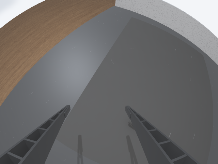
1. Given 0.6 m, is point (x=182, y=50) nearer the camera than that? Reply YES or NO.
YES
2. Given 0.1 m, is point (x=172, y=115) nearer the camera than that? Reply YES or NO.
NO
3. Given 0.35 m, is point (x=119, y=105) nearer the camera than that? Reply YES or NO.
YES
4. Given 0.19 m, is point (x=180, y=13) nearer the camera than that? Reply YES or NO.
NO
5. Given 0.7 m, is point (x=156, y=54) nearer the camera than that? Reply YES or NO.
YES
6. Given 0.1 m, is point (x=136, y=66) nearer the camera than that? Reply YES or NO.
NO
